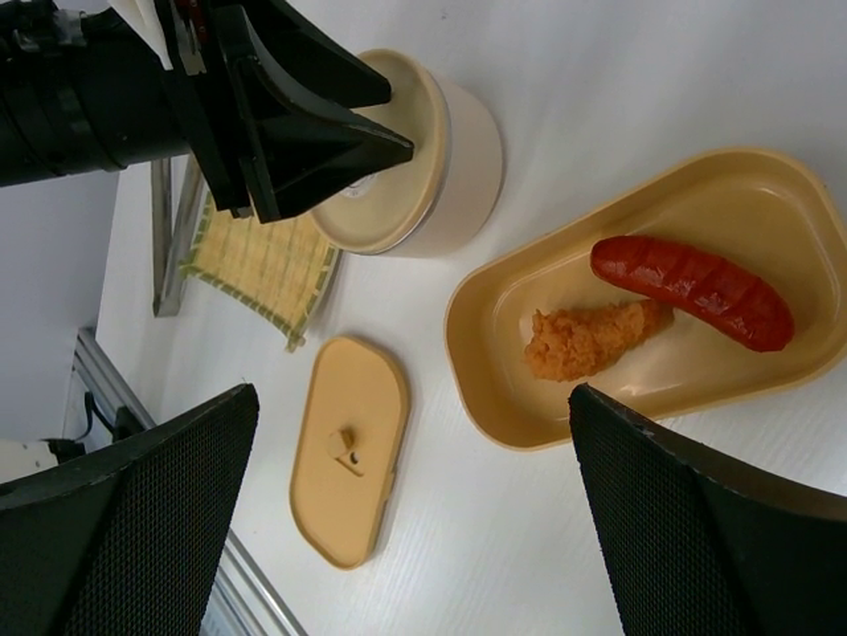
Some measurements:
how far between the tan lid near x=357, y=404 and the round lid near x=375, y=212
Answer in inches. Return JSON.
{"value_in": 6.6}

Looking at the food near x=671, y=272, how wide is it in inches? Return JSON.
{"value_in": 1.0}

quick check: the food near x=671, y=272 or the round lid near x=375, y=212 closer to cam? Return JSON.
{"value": "food"}

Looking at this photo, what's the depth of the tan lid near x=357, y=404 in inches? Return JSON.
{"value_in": 15.9}

